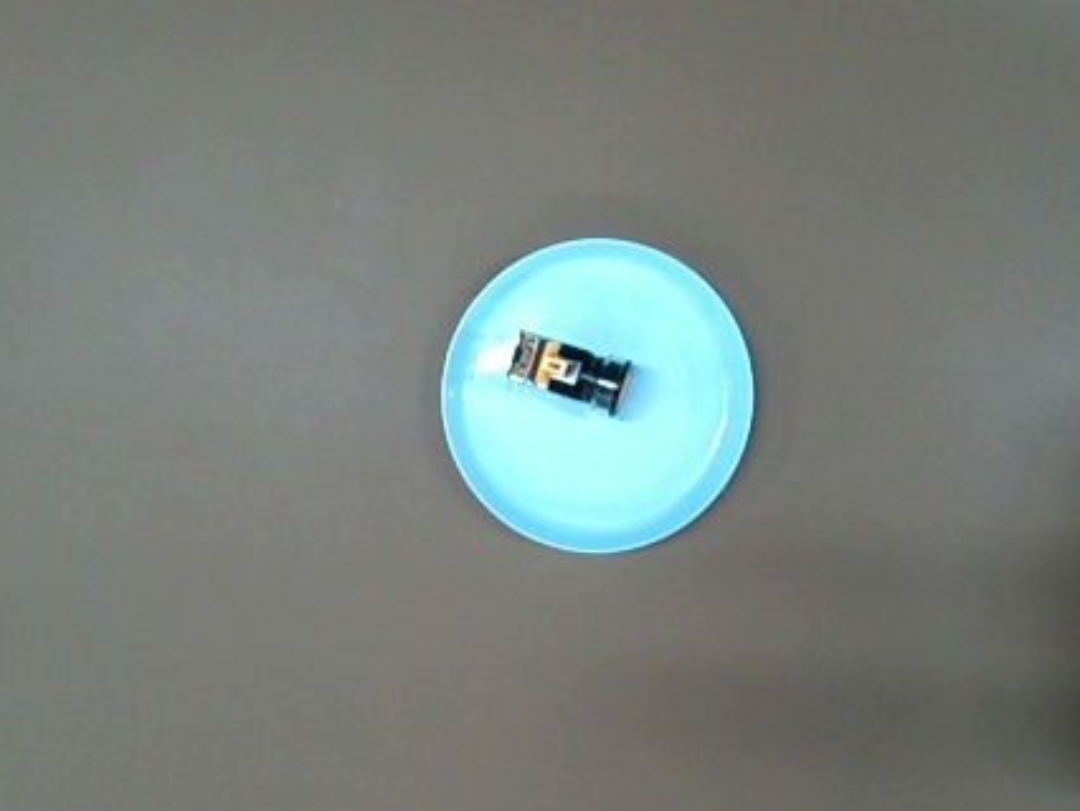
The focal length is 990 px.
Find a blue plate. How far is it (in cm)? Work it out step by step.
Pixel: (576, 477)
Endpoints: (597, 239), (597, 551)
Apparent span = 551 - 239 = 312 px
True span ~ 18.5 cm
Distance from the camera = focal length * true span / apparent span = 990 * 18.5 / 312 = 58.7 cm
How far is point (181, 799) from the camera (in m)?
0.642
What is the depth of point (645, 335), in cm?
59.0
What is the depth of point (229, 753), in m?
0.637
